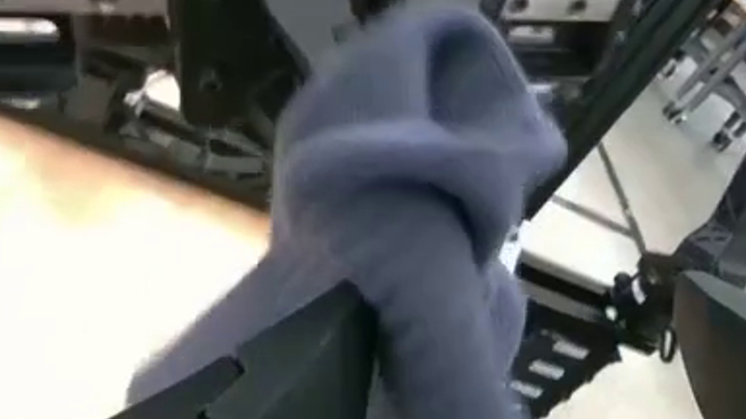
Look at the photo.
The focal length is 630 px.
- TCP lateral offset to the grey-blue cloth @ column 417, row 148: left by 17 mm
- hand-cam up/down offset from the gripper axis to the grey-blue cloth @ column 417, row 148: up by 29 mm
